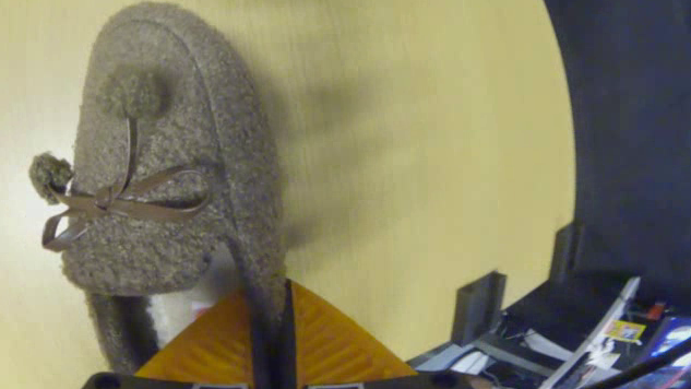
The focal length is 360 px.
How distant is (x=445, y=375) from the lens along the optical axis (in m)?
0.078

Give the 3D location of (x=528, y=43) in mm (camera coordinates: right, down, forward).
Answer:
(217, -182, 333)

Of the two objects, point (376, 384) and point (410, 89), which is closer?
point (376, 384)

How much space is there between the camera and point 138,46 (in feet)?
0.313

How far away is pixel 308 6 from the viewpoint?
21.4 cm

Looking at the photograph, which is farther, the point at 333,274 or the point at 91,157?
the point at 333,274

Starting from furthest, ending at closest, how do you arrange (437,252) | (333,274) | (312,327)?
(437,252), (333,274), (312,327)

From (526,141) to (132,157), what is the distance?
349 millimetres

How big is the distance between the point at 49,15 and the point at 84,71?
55 mm

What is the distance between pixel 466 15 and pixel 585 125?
23.3 centimetres

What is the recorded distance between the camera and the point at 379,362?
0.300 feet

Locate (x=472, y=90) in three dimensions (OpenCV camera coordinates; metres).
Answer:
(0.114, -0.100, 0.289)

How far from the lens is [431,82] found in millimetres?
267

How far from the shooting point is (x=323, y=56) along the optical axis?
223 millimetres

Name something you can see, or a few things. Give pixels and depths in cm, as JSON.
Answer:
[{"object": "wooden table", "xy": [402, 106], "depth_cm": 25.5}, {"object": "fuzzy grey-brown shoe", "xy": [167, 150], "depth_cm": 9.7}]

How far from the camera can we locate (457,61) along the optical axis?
0.280 metres

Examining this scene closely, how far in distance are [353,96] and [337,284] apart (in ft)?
0.492

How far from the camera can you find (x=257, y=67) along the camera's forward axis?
0.203m
